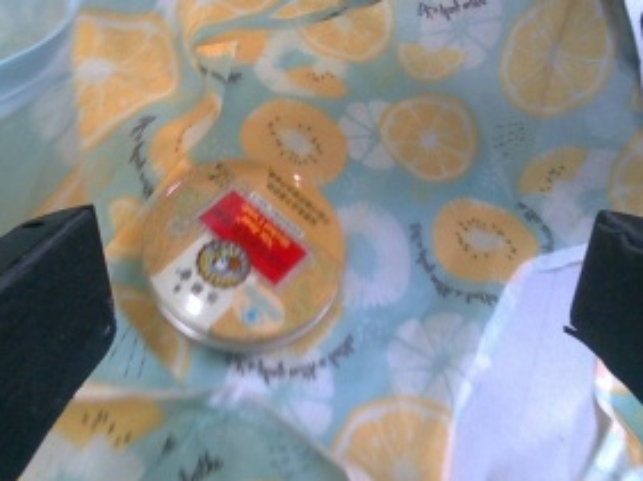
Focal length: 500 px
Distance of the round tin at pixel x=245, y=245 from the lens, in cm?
approximately 17.0cm
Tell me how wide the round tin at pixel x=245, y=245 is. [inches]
approximately 2.7in
